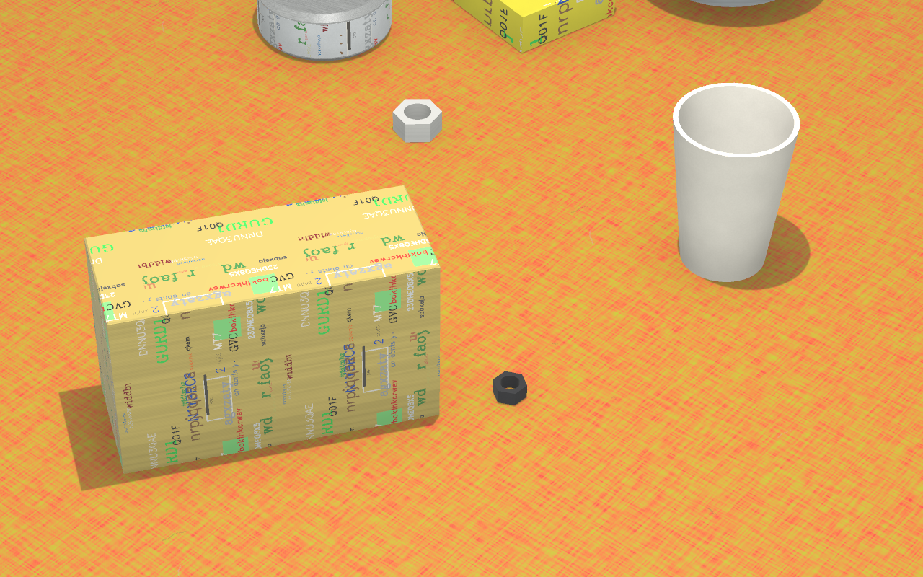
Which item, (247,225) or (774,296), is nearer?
(247,225)

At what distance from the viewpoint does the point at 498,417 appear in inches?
49.32

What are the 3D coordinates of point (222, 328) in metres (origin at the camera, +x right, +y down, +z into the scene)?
(-0.117, 0.020, 1.174)

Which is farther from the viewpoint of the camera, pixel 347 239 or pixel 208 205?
pixel 208 205

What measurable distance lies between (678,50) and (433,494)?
425 millimetres

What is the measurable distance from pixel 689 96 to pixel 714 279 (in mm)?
105

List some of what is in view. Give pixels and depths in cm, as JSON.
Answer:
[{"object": "box", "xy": [265, 327], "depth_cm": 118.1}, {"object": "nut", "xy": [510, 382], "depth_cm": 126.8}]

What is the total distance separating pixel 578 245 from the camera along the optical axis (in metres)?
1.36

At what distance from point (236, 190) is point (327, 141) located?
71 mm

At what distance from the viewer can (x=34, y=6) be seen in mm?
1545

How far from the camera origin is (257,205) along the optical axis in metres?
1.39

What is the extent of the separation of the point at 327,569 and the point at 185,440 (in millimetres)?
106

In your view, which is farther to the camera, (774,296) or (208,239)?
(774,296)

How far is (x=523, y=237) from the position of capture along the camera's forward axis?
136.8cm

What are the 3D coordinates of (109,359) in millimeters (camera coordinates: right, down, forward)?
(-172, 35, 1173)

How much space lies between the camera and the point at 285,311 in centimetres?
117.9

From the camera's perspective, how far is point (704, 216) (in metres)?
1.31

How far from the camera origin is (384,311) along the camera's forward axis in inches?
47.13
